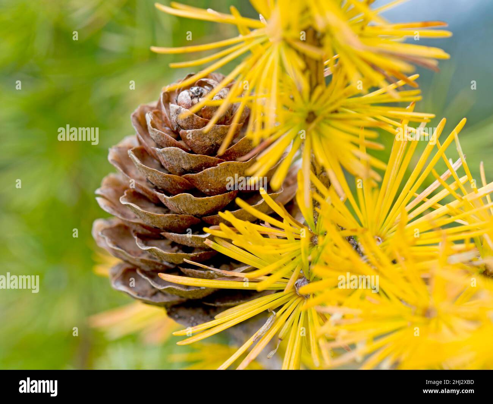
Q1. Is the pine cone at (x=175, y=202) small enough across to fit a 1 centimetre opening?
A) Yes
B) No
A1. B

